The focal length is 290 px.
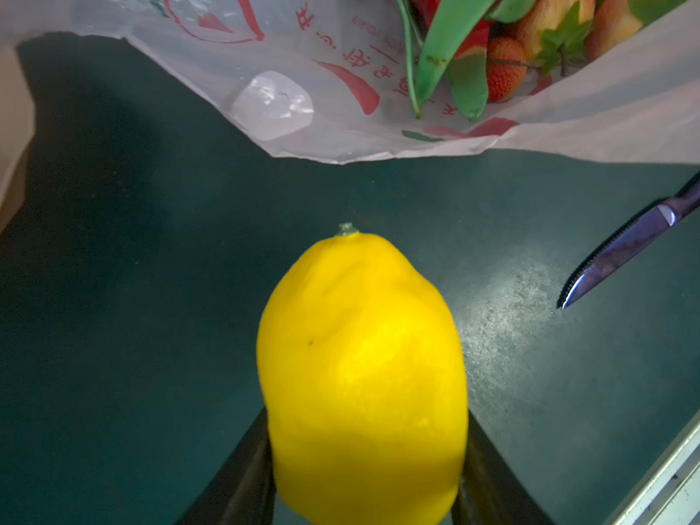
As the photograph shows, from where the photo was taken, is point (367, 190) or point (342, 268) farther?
point (367, 190)

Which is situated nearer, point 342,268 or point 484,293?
point 342,268

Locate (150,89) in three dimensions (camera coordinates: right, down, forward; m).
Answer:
(-0.144, -0.117, 0.215)

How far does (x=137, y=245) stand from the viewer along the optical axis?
21.1 centimetres

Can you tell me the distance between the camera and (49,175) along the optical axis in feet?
0.695

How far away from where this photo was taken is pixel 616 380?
21.6cm

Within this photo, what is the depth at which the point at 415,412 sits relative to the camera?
7.4 centimetres

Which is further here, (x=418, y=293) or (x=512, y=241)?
(x=512, y=241)

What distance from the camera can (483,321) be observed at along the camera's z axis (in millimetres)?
214

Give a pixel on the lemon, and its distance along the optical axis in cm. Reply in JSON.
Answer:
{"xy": [361, 363], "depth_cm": 7.1}

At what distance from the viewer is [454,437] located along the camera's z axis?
77 millimetres

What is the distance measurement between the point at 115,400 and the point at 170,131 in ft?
0.588

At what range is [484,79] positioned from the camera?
0.167m

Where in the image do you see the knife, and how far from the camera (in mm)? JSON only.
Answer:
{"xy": [624, 245], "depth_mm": 216}

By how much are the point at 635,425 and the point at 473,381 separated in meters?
0.129

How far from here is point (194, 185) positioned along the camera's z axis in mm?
213

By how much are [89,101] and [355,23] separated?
199mm

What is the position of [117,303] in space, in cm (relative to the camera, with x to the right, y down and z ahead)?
(-16.1, 2.6, 21.0)

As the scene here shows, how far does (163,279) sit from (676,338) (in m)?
0.384
